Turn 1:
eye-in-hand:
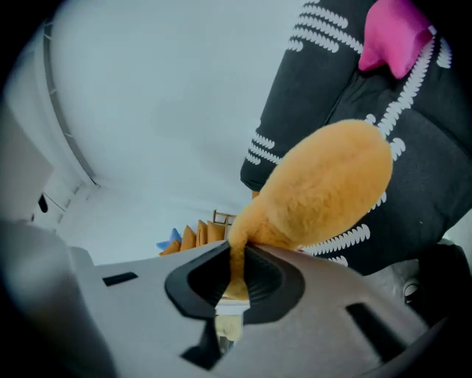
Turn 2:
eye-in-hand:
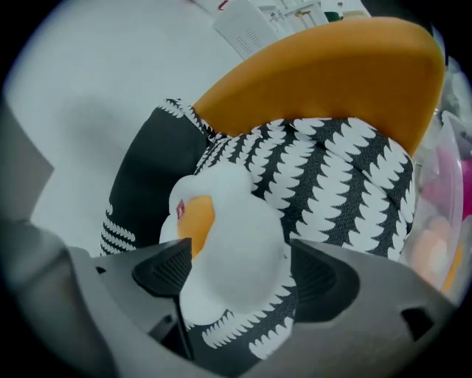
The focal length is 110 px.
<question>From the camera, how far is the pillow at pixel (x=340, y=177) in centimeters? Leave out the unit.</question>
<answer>11.5</answer>
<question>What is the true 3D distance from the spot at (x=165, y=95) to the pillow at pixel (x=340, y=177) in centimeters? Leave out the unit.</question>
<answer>63.1</answer>
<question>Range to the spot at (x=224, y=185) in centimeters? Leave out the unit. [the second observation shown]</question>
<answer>18.1</answer>
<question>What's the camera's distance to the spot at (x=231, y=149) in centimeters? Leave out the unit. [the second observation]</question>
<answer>30.2</answer>
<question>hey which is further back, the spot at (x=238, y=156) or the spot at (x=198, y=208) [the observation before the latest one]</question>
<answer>spot at (x=198, y=208)</answer>
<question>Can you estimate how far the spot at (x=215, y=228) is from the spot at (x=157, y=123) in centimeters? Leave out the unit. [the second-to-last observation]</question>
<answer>85.3</answer>
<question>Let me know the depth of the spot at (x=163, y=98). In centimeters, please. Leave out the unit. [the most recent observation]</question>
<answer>35.4</answer>
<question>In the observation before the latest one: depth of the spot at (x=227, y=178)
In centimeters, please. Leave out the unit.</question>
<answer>86.2</answer>
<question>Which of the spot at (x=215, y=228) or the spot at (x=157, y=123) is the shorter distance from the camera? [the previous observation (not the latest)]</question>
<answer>spot at (x=157, y=123)</answer>
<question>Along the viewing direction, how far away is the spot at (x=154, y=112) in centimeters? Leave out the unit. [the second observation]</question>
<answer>32.3</answer>
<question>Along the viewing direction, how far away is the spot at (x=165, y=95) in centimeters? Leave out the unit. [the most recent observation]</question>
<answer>35.5</answer>
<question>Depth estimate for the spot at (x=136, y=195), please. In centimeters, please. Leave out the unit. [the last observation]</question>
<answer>33.5</answer>
